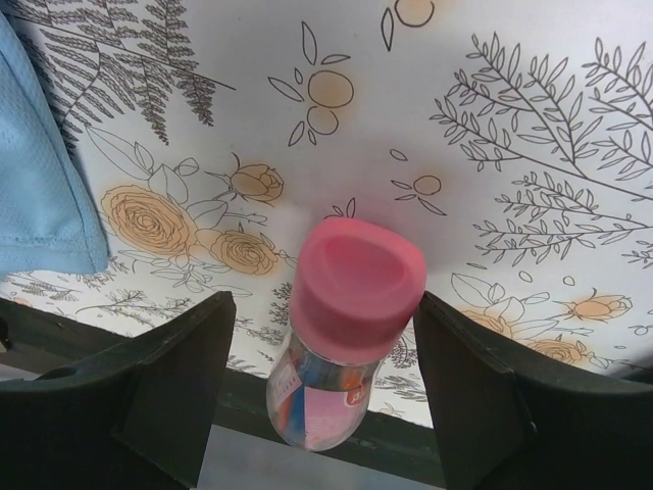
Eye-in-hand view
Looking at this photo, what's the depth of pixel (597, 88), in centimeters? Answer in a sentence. The range from the camera to pixel (597, 88) is 9.9 centimeters.
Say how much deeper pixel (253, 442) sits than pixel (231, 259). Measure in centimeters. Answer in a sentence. Pixel (253, 442) is farther from the camera than pixel (231, 259) by 19.4 centimeters.
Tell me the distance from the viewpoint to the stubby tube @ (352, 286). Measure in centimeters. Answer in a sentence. The distance from the camera to the stubby tube @ (352, 286) is 12.3 centimeters.
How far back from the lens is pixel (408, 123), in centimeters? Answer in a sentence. The range from the camera to pixel (408, 123) is 11.4 centimeters.
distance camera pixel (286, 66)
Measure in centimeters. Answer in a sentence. The image puts pixel (286, 66) at a depth of 10.8 centimeters.
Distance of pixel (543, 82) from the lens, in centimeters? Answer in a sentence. In this image, the depth of pixel (543, 82) is roughly 10.0 centimeters.
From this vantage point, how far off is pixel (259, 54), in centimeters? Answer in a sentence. Pixel (259, 54) has a depth from the camera of 10.7 centimeters.
